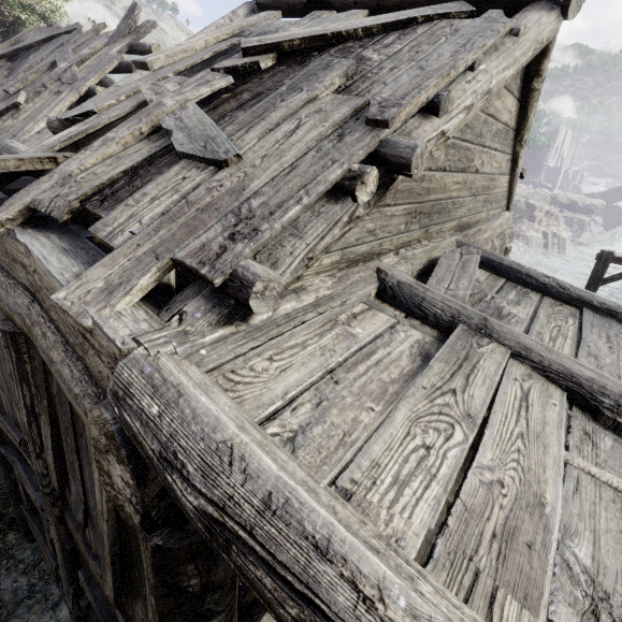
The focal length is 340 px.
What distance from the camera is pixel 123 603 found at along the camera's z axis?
2.95 metres

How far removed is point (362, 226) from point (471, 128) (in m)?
2.00

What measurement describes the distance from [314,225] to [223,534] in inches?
65.4

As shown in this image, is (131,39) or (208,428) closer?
(208,428)

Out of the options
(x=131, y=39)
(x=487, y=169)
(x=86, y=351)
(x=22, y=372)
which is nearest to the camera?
(x=86, y=351)

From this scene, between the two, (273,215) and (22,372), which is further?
(22,372)

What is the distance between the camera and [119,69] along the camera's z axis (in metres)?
6.82

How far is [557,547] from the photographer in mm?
1459

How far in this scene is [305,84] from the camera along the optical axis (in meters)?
2.91

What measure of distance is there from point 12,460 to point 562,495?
6331 mm

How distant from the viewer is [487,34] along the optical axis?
3.12 m

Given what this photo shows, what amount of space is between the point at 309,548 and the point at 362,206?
78.2 inches

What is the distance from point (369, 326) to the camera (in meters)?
2.60

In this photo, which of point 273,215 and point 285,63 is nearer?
point 273,215

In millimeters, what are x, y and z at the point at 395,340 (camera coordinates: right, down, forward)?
(620, 214, 2523)

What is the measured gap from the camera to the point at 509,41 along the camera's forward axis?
3.27 m

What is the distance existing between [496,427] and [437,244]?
283 cm

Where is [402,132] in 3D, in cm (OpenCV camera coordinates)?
(69, -135, 263)

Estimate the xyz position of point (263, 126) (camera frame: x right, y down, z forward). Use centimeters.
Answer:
(-36, -140, 262)

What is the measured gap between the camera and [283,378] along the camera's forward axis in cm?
186

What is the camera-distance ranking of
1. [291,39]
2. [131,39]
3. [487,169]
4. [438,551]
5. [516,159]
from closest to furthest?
[438,551] < [291,39] < [487,169] < [516,159] < [131,39]

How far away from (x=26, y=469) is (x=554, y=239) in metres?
36.3

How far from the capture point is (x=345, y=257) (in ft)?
8.99
